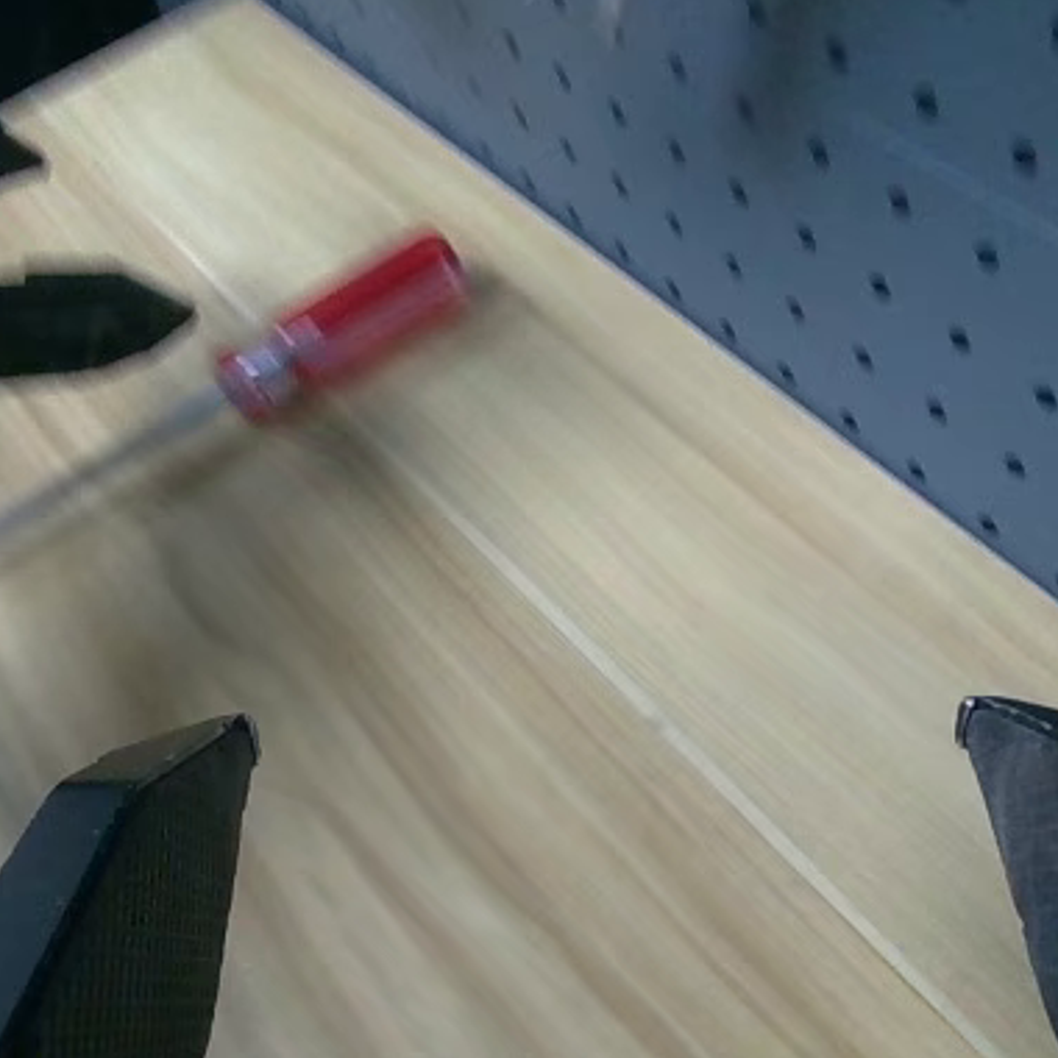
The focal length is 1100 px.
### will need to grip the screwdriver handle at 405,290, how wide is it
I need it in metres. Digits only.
0.025

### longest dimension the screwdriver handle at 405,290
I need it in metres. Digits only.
0.083

